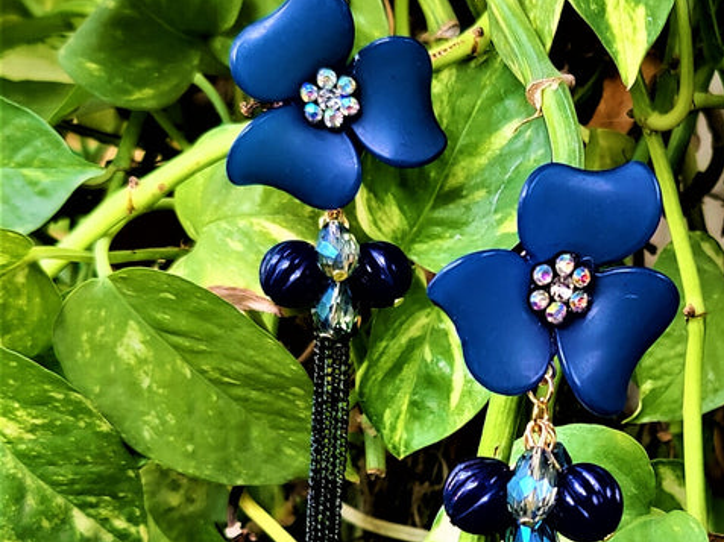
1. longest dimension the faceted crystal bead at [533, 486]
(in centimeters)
around 1.1cm
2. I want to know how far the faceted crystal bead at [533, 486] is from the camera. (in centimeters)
around 20.9cm
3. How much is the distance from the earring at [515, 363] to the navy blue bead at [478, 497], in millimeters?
around 20mm
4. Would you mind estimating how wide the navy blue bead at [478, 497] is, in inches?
around 0.4in
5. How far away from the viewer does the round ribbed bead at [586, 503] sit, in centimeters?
around 21.0cm
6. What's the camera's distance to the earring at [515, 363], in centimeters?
around 20.5cm
